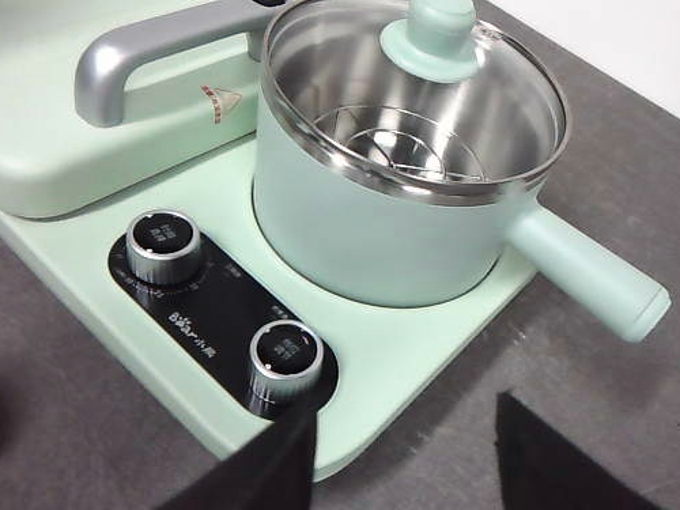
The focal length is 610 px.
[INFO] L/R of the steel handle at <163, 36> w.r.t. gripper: Left.
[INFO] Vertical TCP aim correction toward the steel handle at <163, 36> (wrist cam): Up.
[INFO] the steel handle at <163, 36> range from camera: 0.31 m.
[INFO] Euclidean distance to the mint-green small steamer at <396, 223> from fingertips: 0.16 m.
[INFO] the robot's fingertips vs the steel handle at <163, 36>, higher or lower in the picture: Lower.
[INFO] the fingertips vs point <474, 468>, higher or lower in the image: Higher.
